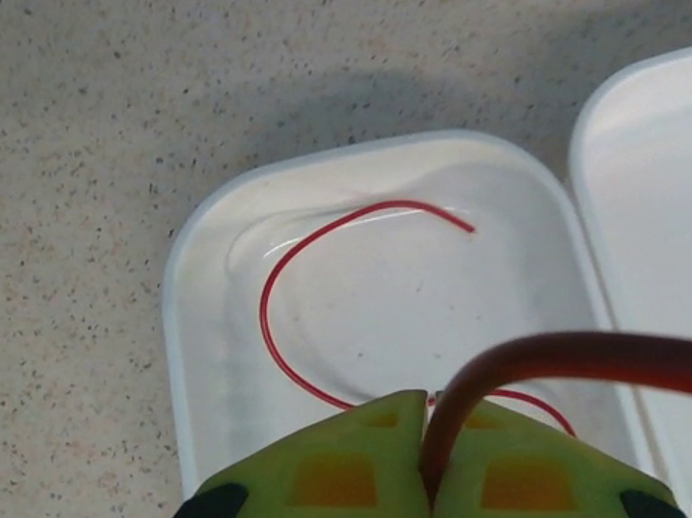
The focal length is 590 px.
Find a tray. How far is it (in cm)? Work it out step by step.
Pixel: (183, 300)
Opposite edges: (169, 353), (567, 194)
Size in pixels = √((567 − 169)² + (353 − 194)²) = 429 px
Real size ≈ 16.2 cm
Distance from the camera = focal length × real size / size in pixels = 590 × 16.2 / 429 = 22.3 cm
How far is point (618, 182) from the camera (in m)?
0.299
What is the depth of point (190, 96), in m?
0.311
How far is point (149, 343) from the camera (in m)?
0.278
